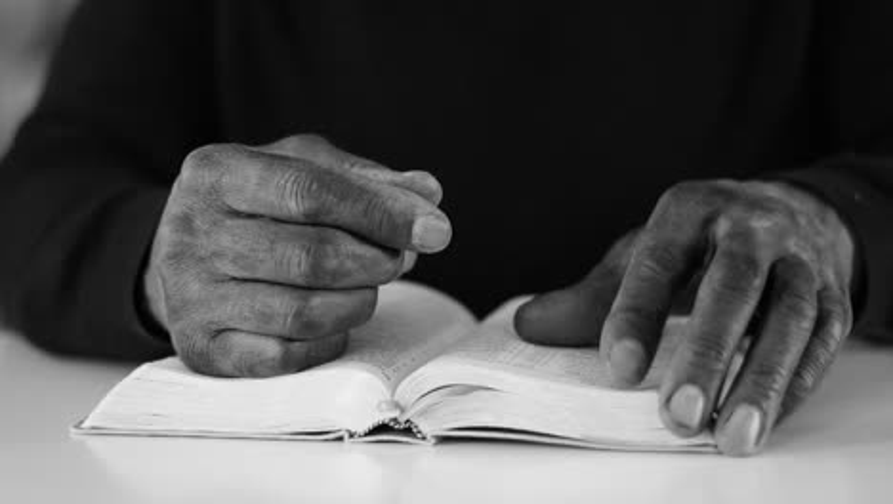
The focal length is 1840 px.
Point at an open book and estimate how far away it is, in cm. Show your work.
Position in the image: (407, 386)
Edges: (75, 426), (710, 438)
Size in pixels = √((710 - 75)² + (438 - 426)²) = 635 px
Actual size ≈ 25.5 cm
Distance from the camera = focal length · actual size / size in pixels = 1840 · 25.5 / 635 = 73.9 cm
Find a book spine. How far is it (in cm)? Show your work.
Position in the image: (394, 426)
Edges: (348, 432), (418, 428)
Size in pixels = √((418 - 348)² + (432 - 428)²) = 70 px
Actual size ≈ 2.8 cm
Distance from the camera = focal length · actual size / size in pixels = 1840 · 2.8 / 70 = 73.6 cm
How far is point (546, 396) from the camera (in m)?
0.72
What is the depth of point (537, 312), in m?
0.80
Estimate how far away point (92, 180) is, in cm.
97.6
